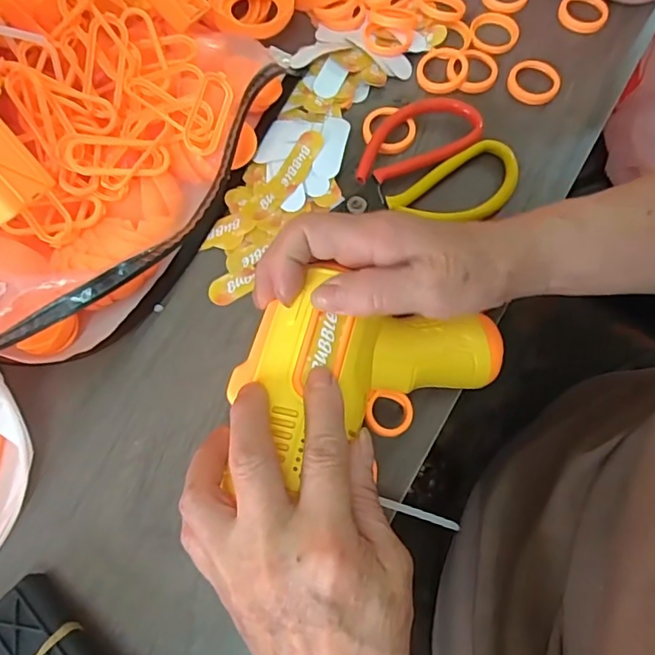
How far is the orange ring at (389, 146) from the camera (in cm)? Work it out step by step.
Opposite edges: (361, 130), (416, 130)
Actual span ≈ 3.7 cm
Apparent span = 416 - 361 = 55 px
Focal length ≈ 530 px
Depth = focal length × actual span / apparent span = 530 × 3.7 / 55 = 35.7 cm
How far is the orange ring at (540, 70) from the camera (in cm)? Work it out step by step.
Opposite edges: (506, 82), (561, 82)
Actual span ≈ 3.8 cm
Apparent span = 561 - 506 = 55 px
Depth = focal length × actual span / apparent span = 530 × 3.8 / 55 = 36.6 cm
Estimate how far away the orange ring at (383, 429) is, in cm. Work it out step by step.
Opposite edges: (365, 413), (413, 413)
Actual span ≈ 2.5 cm
Apparent span = 413 - 365 = 48 px
Depth = focal length × actual span / apparent span = 530 × 2.5 / 48 = 27.6 cm
